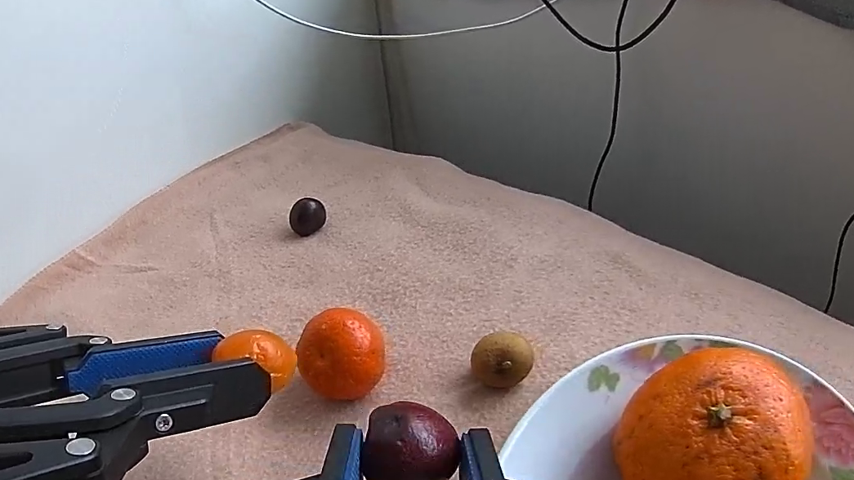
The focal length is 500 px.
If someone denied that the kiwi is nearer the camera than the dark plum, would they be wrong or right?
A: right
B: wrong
A: right
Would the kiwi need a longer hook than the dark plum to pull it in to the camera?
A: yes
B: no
A: yes
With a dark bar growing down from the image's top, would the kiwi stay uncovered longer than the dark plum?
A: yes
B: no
B: no
